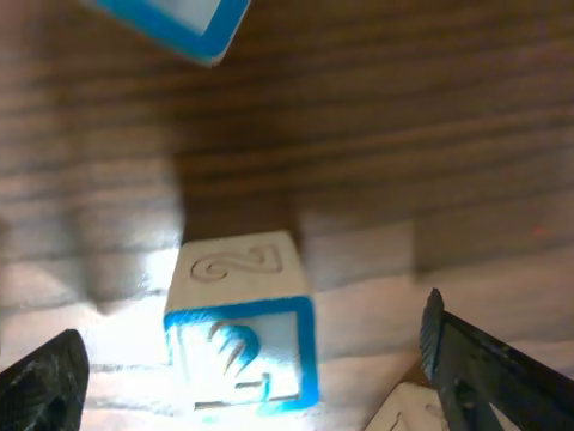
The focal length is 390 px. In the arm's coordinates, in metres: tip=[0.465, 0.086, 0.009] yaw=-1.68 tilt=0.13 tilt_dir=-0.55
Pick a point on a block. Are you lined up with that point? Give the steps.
Block: pixel (240, 305)
Spot straight below the gripper: (245, 356)
Error right in the image ~ -0.001 m
Error up in the image ~ 0.022 m
Image right, in the arm's axes = (cos(yaw), sin(yaw)) = (cos(-1.68), sin(-1.68)) = (-0.109, -0.994)
Image up, in the arm's axes = (-sin(yaw), cos(yaw)) = (0.994, -0.109)
Move = error right * image right + error up * image up = -0.001 * (-0.109, -0.994) + 0.022 * (0.994, -0.109) = (0.022, -0.001) m
Goal = tip + move = (0.465, 0.086) + (0.022, -0.001) = (0.487, 0.085) m
Distance to move = sqrt(0.022**2 + (-0.001)**2) = 0.022 m
Lined up (within 0.02 m)? 0.022 >= 0.02, so no
